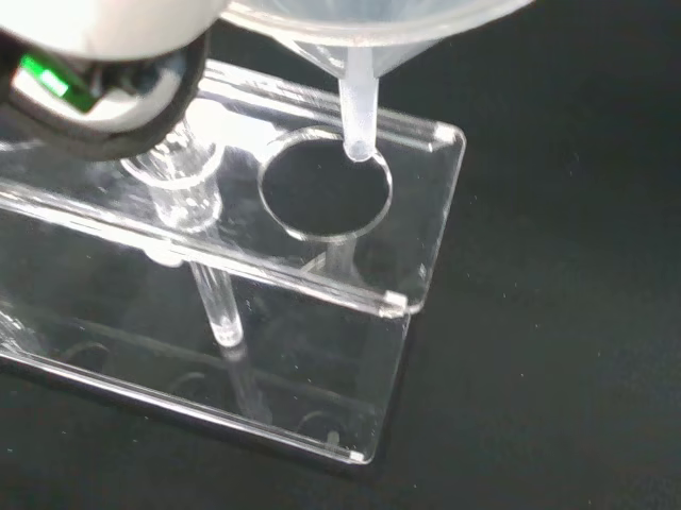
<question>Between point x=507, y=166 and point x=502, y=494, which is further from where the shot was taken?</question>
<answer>I think point x=507, y=166.</answer>
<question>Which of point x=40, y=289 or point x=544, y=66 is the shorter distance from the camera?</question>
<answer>Point x=40, y=289 is closest.</answer>
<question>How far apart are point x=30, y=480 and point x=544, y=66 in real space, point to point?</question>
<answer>They're about 0.439 m apart.</answer>
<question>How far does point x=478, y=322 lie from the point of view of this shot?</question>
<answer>That's 0.393 m.</answer>
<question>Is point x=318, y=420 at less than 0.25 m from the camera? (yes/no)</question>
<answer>No</answer>
